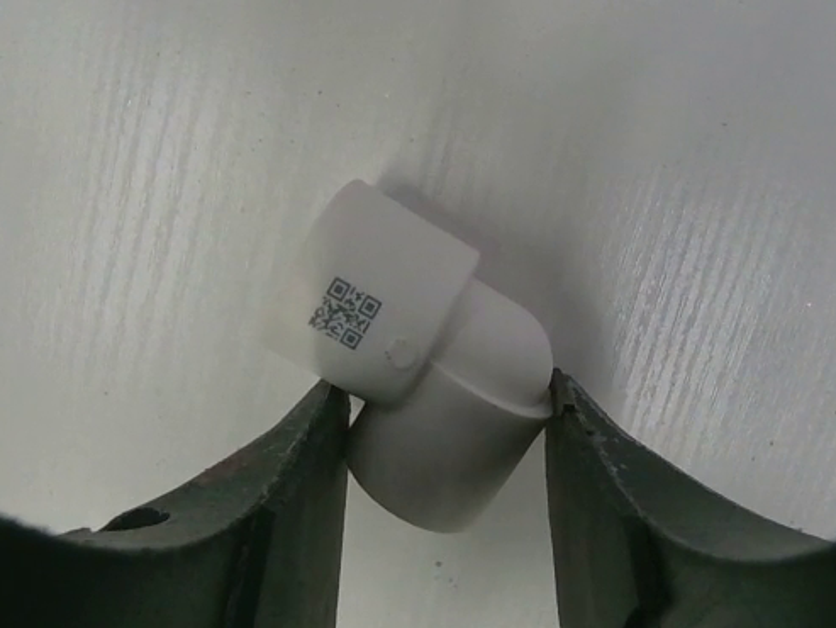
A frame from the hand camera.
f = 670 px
Q: Is the small white elbow fitting to the gripper's left or to its right?
A: left
